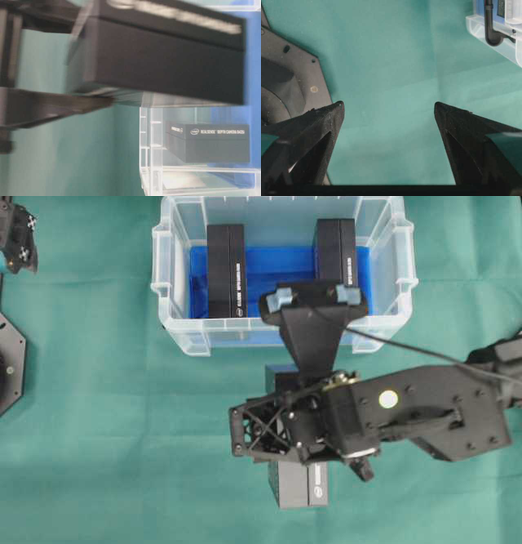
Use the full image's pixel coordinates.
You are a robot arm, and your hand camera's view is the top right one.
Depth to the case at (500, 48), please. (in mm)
About 325 mm.
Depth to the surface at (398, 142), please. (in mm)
About 500 mm.
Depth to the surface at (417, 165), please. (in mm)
About 530 mm.
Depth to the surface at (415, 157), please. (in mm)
About 520 mm.
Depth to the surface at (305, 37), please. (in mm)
About 393 mm.
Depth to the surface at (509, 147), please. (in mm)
About 91 mm.
